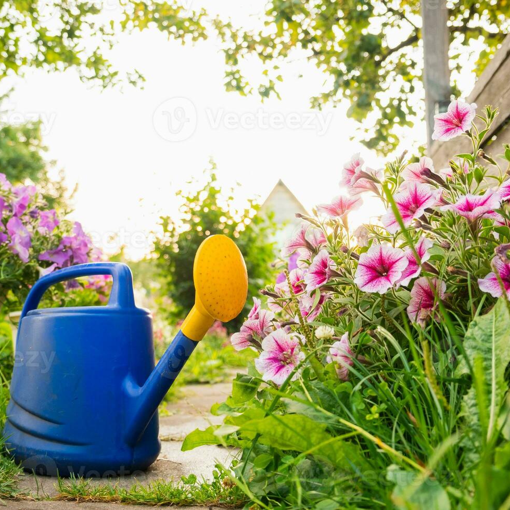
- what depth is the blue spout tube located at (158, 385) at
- I'd say 100.2 centimeters.
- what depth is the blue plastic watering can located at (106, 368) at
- I'd say 102.4 centimeters.
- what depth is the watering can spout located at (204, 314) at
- I'd say 99.9 centimeters.
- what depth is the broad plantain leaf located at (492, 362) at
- I'd say 69.7 centimeters.
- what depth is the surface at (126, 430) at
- I'd say 100.9 centimeters.
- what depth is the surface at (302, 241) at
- I'd say 93.8 centimeters.
